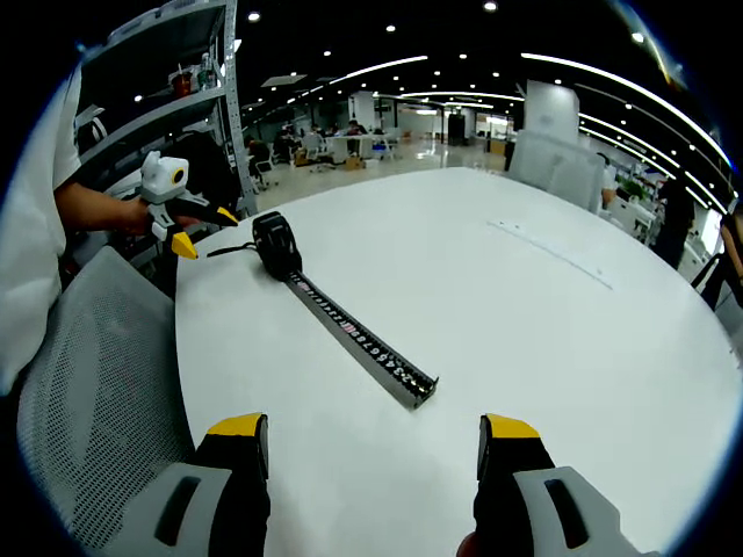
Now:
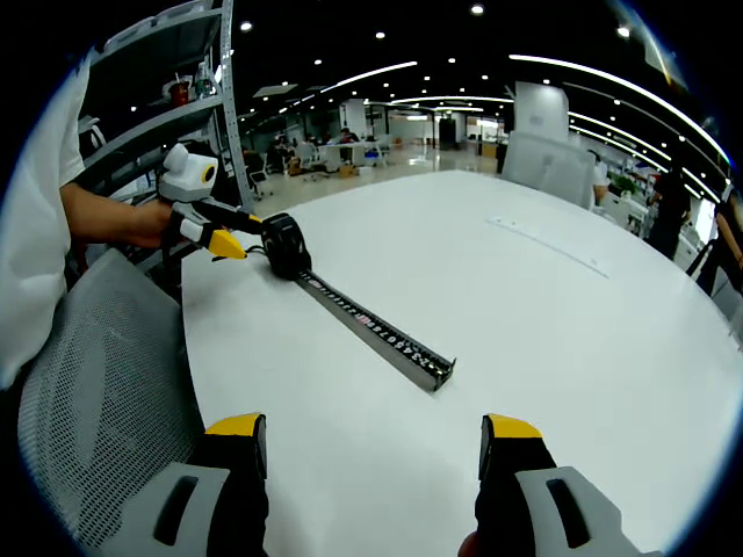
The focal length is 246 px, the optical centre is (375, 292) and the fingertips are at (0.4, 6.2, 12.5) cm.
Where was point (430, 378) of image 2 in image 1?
[410, 396]
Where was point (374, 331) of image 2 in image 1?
[357, 341]
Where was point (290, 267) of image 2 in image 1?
[280, 267]
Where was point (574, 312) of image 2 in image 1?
[572, 327]
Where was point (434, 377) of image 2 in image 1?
[415, 395]
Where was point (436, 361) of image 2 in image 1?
[419, 377]
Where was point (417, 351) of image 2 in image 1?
[400, 365]
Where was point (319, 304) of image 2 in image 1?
[306, 308]
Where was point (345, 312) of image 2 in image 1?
[331, 319]
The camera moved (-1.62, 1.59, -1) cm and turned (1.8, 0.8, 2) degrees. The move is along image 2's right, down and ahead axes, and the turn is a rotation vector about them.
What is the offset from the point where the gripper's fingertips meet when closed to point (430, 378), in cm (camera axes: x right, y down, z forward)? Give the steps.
Match in image 1: (410, 396)
Lens distortion: small
Corrected for the turn = (410, 396) rotated by (-1.8, -0.8, -2) degrees = (411, 404)
Disparity in y = 404 − 378 = 26 px
Pixels from centre = 404 − 292 = 112 px
Depth = (focal length × move down − pixels from centre × move ahead) / disparity = (246 × 1.59 − 112 × (-1)) / 26 = (391.14 − (-112)) / 26 = 503.14 / 26 = 19.4 cm
Right of the camera ≈ 4.5 cm
Down from the camera ≈ 7.2 cm
Offset = (right, down, depth) − fingertips = (4.5, 7.2, 19.4) − (0.4, 6.2, 12.5) = (4.1, 1.0, 6.9) cm
Between the fingers? no
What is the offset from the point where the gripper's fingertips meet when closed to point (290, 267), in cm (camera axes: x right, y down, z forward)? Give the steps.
Match in image 1: (280, 267)
Lens distortion: too large to triangulate
Estimated depth ≈ 33.4 cm
Right of the camera ≈ -12.1 cm
Down from the camera ≈ -3.6 cm
Offset = (right, down, depth) − fingertips = (-12.1, -3.6, 33.4) − (0.4, 6.2, 12.5) = (-12.5, -9.8, 20.9) cm
Between the fingers? no
